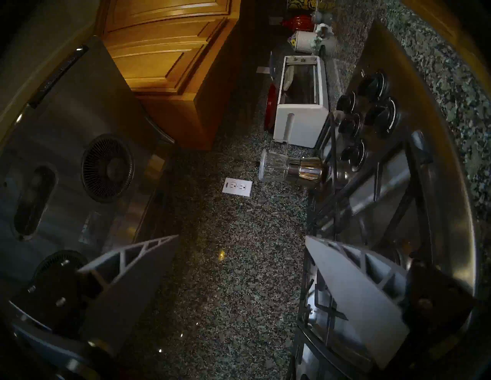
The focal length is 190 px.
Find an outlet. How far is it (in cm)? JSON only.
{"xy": [232, 186], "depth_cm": 75.9}
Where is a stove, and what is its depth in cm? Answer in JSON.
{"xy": [392, 196], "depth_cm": 21.0}
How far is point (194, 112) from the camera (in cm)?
63.8
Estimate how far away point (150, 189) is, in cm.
71.1
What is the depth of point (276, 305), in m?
0.564
